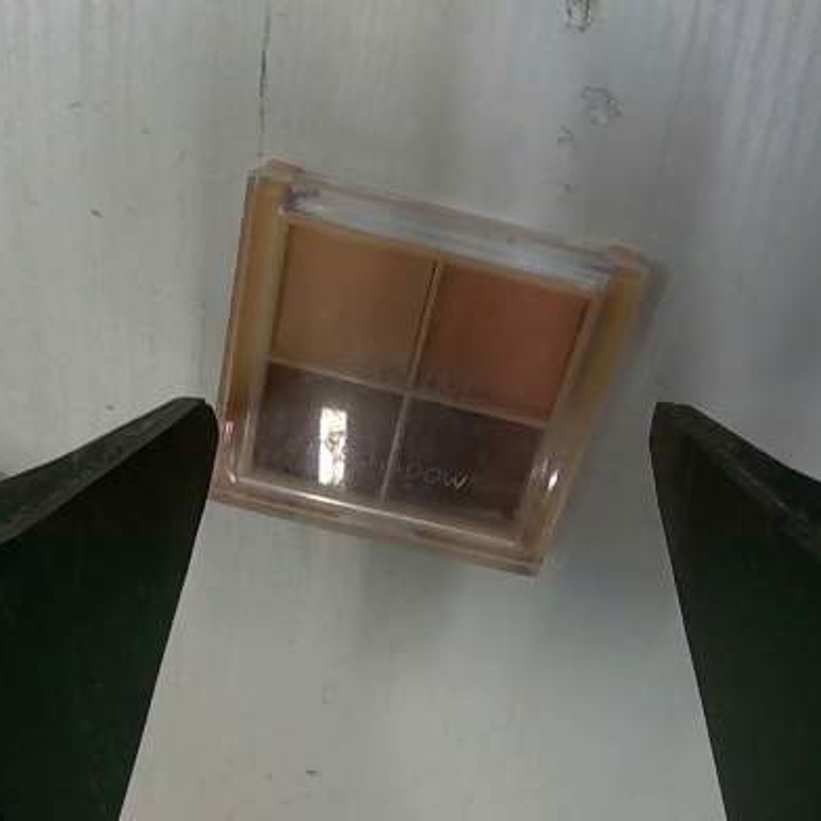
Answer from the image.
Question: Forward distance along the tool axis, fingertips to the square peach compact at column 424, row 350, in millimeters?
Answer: 10 millimeters in the pointing direction.

